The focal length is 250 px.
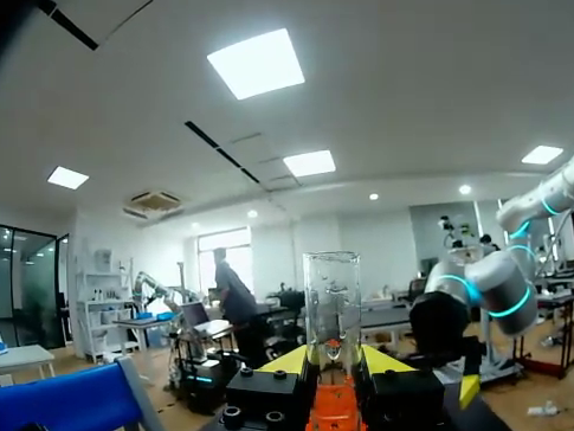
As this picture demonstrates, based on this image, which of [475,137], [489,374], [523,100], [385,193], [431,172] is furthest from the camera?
[385,193]

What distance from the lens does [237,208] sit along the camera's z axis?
15.007ft

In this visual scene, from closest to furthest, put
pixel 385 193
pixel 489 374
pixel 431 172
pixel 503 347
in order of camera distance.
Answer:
pixel 489 374
pixel 503 347
pixel 431 172
pixel 385 193

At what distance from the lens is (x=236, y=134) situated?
257.4 centimetres

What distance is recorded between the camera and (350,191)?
13.628 ft

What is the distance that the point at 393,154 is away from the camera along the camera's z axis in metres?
3.144

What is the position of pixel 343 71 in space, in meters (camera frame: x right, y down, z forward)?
(0.397, -1.194, 1.782)

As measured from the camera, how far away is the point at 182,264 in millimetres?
2964

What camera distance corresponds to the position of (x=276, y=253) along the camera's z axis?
5470 millimetres

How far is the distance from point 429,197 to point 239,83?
4.210 metres

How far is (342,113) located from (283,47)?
105.9 cm

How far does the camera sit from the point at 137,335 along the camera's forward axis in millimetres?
3869

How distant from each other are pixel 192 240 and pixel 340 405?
21.920 ft

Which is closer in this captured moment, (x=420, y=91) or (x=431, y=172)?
(x=420, y=91)

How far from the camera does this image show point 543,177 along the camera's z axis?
9.675ft

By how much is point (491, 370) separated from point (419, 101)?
103.68 inches

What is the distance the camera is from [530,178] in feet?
10.079

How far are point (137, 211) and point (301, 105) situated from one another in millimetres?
3632

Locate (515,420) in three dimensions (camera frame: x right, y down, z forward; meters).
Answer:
(1.376, 1.249, 0.642)

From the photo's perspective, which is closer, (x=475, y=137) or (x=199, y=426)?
(x=199, y=426)

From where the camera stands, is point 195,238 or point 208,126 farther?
point 195,238

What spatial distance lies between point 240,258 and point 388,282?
3.303 metres

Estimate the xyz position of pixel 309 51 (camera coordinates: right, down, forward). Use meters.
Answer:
(0.100, -1.230, 1.583)
